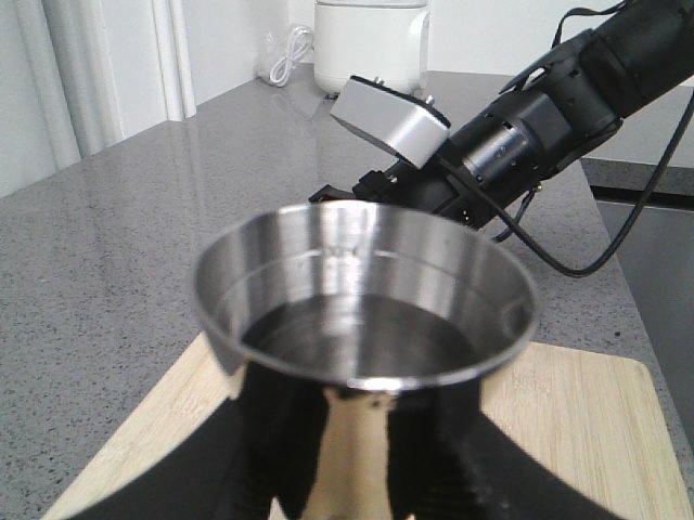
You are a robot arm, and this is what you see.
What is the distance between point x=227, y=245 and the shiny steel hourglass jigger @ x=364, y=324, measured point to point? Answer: ~3.7 cm
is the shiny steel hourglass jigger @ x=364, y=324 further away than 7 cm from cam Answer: Yes
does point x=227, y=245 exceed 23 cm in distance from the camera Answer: No
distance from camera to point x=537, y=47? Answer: ~121.5 cm
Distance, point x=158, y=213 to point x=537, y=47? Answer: ~99.3 cm
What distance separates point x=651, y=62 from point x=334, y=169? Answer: ~43.1 cm
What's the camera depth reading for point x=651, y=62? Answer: ~30.0 cm
